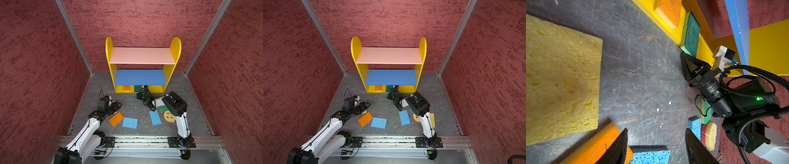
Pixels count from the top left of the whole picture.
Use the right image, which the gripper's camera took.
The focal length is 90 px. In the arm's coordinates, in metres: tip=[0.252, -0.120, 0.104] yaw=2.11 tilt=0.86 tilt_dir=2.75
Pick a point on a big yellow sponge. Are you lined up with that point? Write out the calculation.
Big yellow sponge: pixel (561, 79)
Going straight down, the gripper lands at: (618, 112)
Offset right in the picture: about -0.071 m
Offset up in the picture: about 0.053 m
Picture right, in the arm's axes = (cos(yaw), sin(yaw)) = (cos(2.11), sin(2.11)) = (-0.513, 0.858)
Picture up, in the arm's axes = (-sin(yaw), cos(yaw)) = (-0.858, -0.513)
Move = offset right * picture right + offset up * picture up = -0.071 * (-0.513, 0.858) + 0.053 * (-0.858, -0.513) = (-0.009, -0.088) m
Target = tip + move = (0.252, -0.120) + (-0.009, -0.088) = (0.243, -0.208) m
Distance to move = sqrt((-0.009)^2 + (-0.088)^2) = 0.088 m
Lined up (within 0.02 m)? 0.088 >= 0.02, so no
